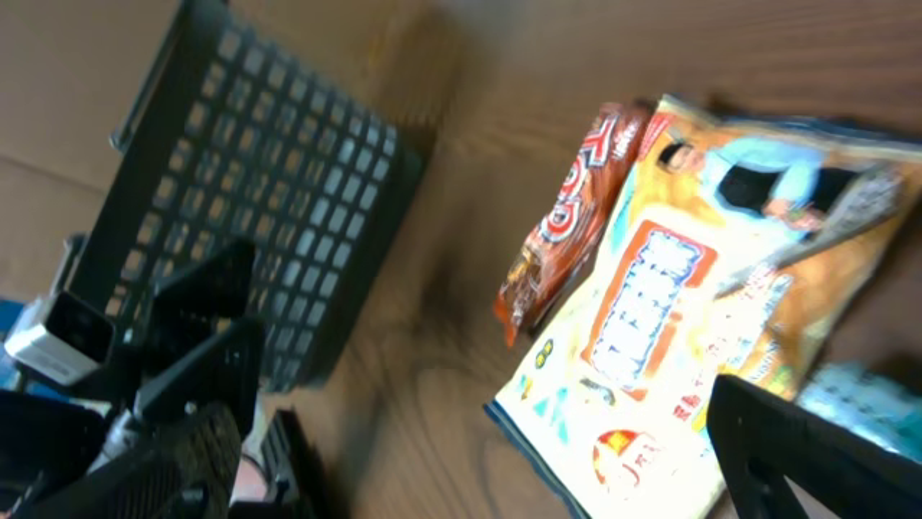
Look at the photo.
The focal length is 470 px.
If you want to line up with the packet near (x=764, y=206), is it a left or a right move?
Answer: right
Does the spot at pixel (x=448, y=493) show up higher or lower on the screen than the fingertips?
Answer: lower
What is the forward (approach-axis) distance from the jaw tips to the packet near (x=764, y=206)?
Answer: 0.111 metres
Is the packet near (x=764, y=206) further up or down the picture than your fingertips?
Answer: up
